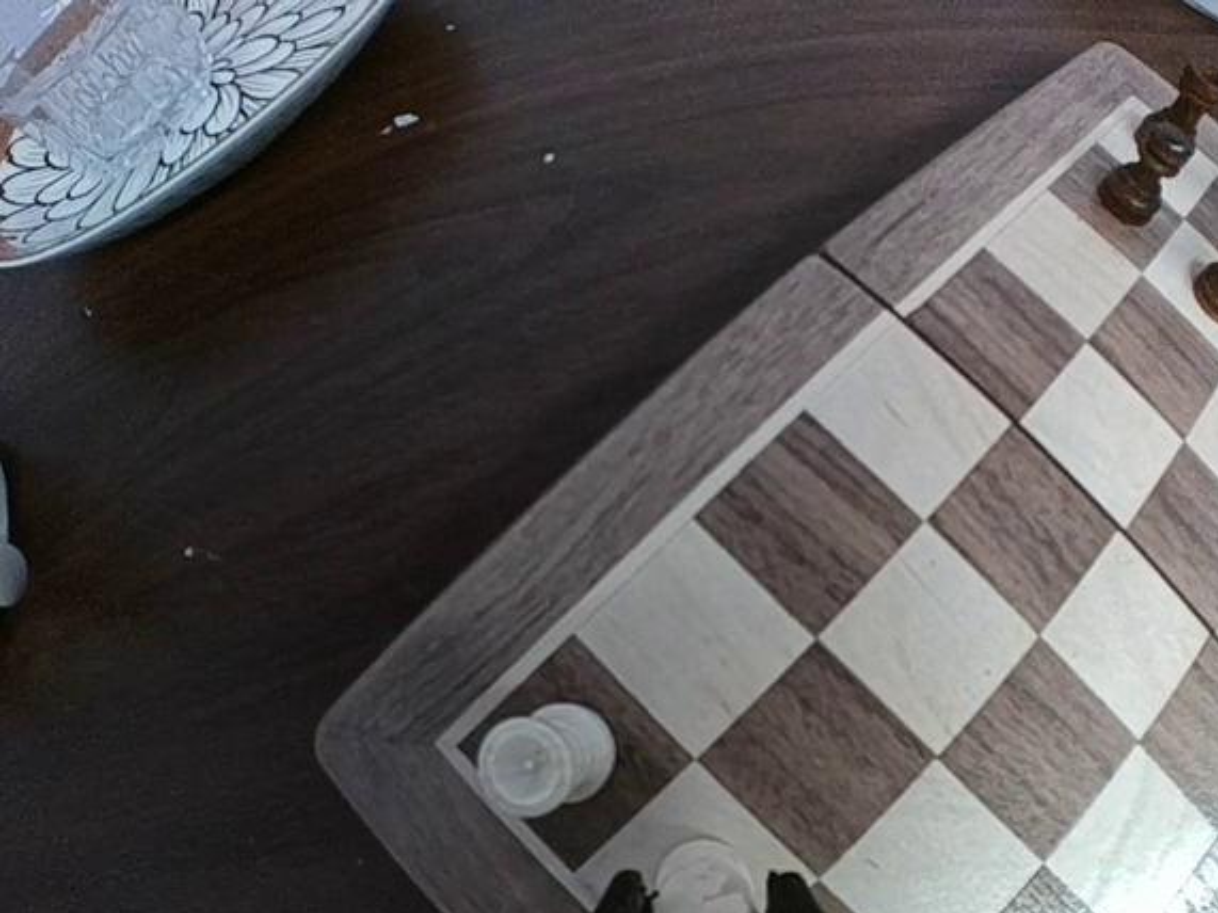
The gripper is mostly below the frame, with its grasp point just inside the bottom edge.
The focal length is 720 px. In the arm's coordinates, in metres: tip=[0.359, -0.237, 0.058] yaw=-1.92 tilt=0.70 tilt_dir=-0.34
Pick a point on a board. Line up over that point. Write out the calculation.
Board: at (954, 606)
Where the gripper would land: (710, 905)
Offset right in the image ≈ 0.044 m
Offset up in the image ≈ 0.047 m
Image right, in the arm's axes = (cos(yaw), sin(yaw)) = (cos(-1.92), sin(-1.92)) = (-0.342, -0.940)
Image up, in the arm's axes = (-sin(yaw), cos(yaw)) = (0.940, -0.342)
Move = offset right × image right + offset up × image up = 0.044 × (-0.342, -0.940) + 0.047 × (0.940, -0.342) = (0.029, -0.057) m
Target = tip + move = (0.359, -0.237) + (0.029, -0.057) = (0.388, -0.294) m
Length of the move = √(0.029² + (-0.057)²) = 0.064 m
Already lined up (within 0.02 m)? 0.064 ≥ 0.02, so no
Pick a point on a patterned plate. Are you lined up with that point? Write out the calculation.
Patterned plate: at (278, 52)
Where the gripper would land: (710, 905)
Offset right in the image ≈ -0.155 m
Offset up in the image ≈ 0.242 m
Image right, in the arm's axes = (cos(yaw), sin(yaw)) = (cos(-1.92), sin(-1.92)) = (-0.342, -0.940)
Image up, in the arm's axes = (-sin(yaw), cos(yaw)) = (0.940, -0.342)
Move = offset right × image right + offset up × image up = -0.155 × (-0.342, -0.940) + 0.242 × (0.940, -0.342) = (0.280, 0.063) m
Target = tip + move = (0.359, -0.237) + (0.280, 0.063) = (0.639, -0.174) m
Length of the move = √(0.280² + 0.063²) = 0.287 m
Lined up (within 0.02 m)? 0.287 ≥ 0.02, so no
